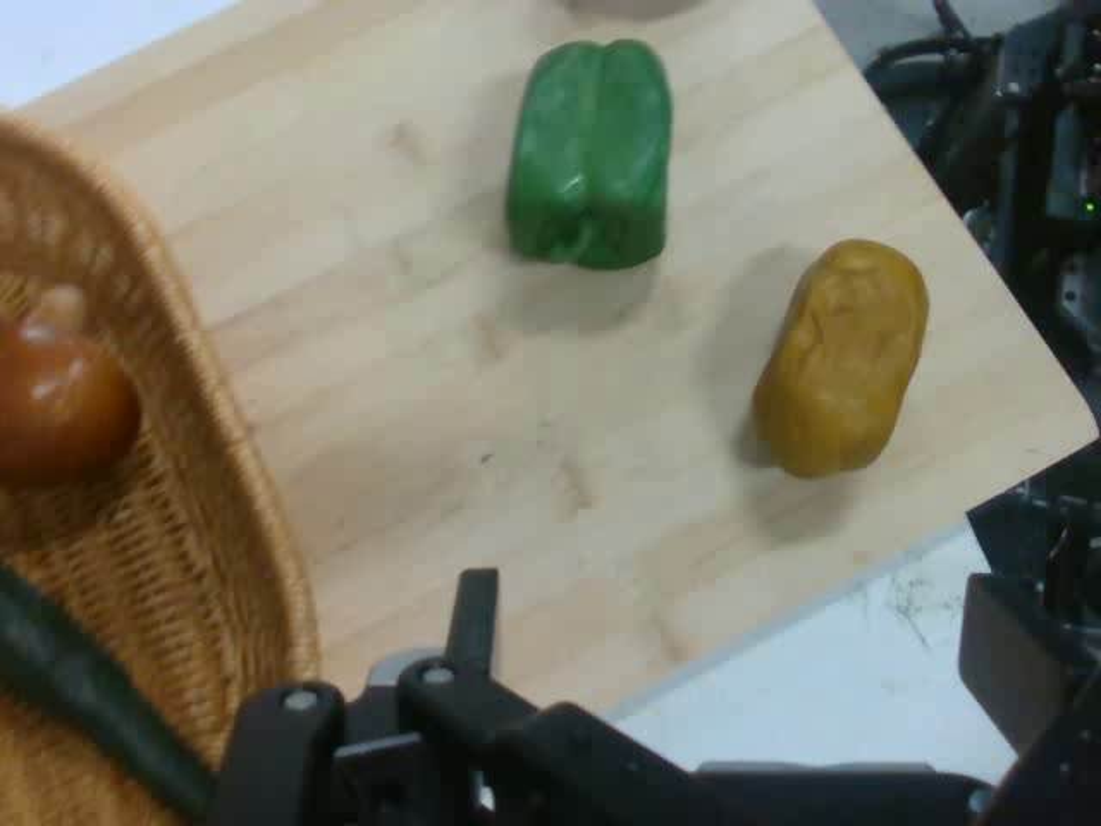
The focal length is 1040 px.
**Question:** If a visual-servo error is the pepper at [594, 133]'s pixel position minus the potato's, does the x part of that error point left or right?
**Answer:** left

**Question:** Which way must the camera pan, right or left, for the potato to leave the frame without ever passing the middle?
**Answer:** left

